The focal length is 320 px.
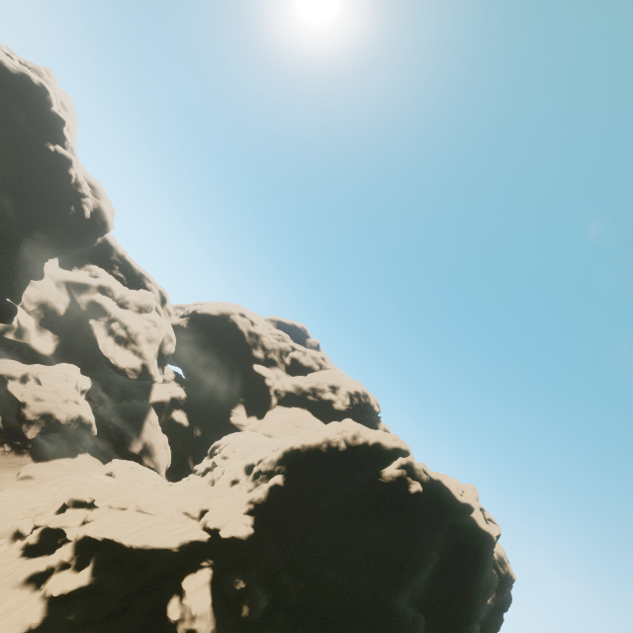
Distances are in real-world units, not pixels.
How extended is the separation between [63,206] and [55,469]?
4665 centimetres

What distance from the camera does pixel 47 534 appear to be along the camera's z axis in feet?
107

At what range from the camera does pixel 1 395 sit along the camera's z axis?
51531 mm

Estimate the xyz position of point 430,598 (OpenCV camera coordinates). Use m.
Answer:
(13.95, 34.49, 38.66)

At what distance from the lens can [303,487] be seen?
36.5 metres

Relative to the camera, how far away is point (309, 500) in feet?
119

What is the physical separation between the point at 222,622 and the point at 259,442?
3103 cm

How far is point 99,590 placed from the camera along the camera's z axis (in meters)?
26.6

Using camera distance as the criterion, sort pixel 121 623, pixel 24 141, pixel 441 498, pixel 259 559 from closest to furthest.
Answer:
pixel 121 623 → pixel 259 559 → pixel 441 498 → pixel 24 141

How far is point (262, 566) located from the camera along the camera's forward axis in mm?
33406

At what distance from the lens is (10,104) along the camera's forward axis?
49.7m

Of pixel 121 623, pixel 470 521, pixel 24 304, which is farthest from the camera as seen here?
pixel 24 304

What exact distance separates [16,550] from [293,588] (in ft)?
93.3

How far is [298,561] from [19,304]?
6630 cm

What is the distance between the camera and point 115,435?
7138cm

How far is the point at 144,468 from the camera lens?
57562 mm

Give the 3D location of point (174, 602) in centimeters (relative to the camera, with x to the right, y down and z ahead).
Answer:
(-1242, 2505, 2769)

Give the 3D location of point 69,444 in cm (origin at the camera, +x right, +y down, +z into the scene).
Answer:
(-4476, 2323, 5741)

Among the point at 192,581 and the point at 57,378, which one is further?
the point at 57,378

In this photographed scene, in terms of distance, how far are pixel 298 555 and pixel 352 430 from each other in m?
15.0

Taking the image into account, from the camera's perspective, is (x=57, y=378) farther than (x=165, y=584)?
Yes

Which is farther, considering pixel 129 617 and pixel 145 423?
pixel 145 423

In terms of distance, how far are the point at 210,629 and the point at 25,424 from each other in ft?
142
